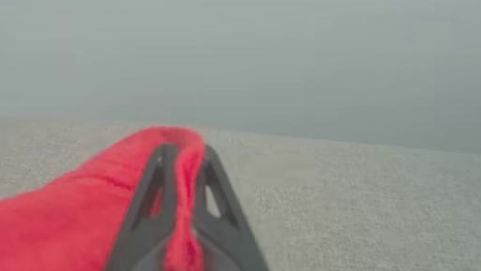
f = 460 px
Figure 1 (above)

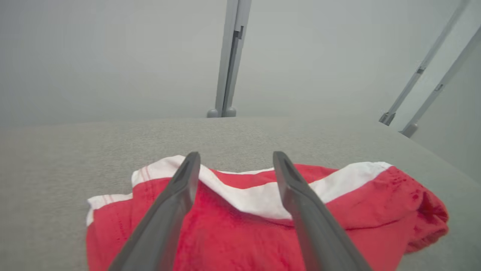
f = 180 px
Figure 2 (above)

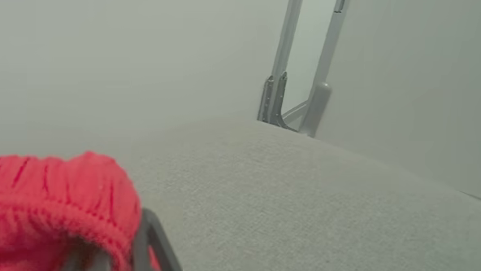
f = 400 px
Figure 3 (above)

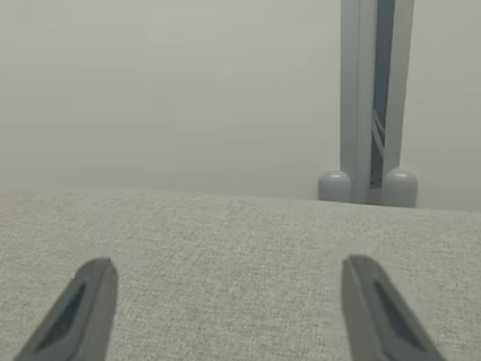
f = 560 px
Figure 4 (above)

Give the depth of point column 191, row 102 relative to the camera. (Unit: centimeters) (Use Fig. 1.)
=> 64.7
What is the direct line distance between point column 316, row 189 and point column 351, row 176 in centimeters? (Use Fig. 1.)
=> 3.1
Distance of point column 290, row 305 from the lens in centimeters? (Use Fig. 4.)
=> 27.4
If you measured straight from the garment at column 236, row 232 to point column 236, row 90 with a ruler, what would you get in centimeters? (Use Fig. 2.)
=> 56.9
